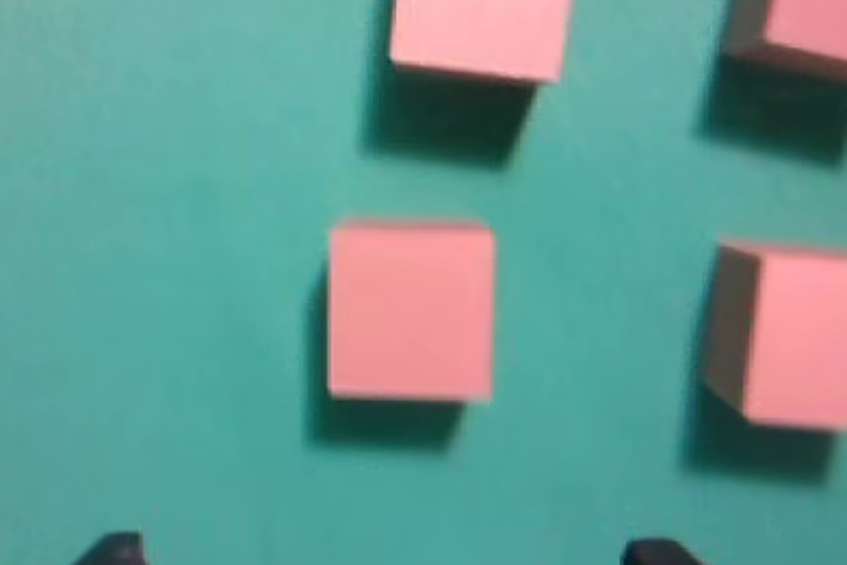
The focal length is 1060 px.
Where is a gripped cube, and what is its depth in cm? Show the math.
Location: (815, 345)
Endpoints: (807, 427), (827, 251)
Span in the image = √((827 - 807)² + (427 - 251)²) = 177 px
Real span ≈ 3.2 cm
Depth = focal length · real span / span in the image = 1060 · 3.2 / 177 = 19.2 cm
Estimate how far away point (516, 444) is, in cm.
22.7
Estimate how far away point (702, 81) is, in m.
0.216
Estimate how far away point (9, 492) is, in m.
0.231
